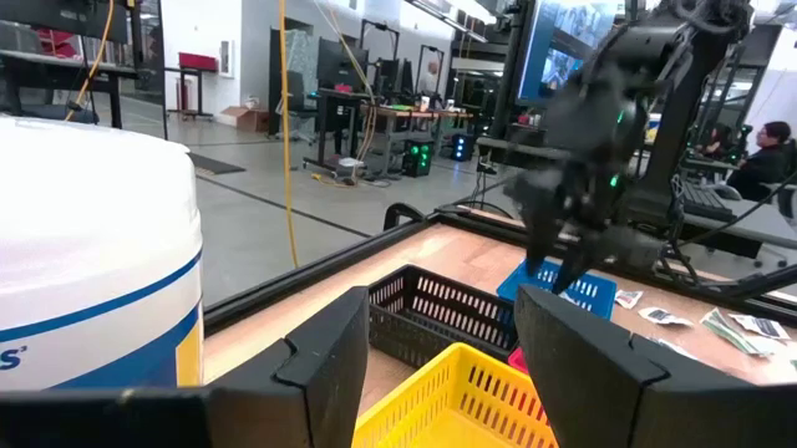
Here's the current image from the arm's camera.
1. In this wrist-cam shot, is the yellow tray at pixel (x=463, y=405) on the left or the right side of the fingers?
right
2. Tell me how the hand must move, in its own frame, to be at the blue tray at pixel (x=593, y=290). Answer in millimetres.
223 millimetres to the right, 184 millimetres down, 341 millimetres forward
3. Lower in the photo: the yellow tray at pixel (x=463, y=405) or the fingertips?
the yellow tray at pixel (x=463, y=405)
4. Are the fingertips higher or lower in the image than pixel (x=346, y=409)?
higher
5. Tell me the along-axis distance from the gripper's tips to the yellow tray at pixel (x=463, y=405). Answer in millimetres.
~157 millimetres
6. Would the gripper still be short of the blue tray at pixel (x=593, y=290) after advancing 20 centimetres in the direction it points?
yes
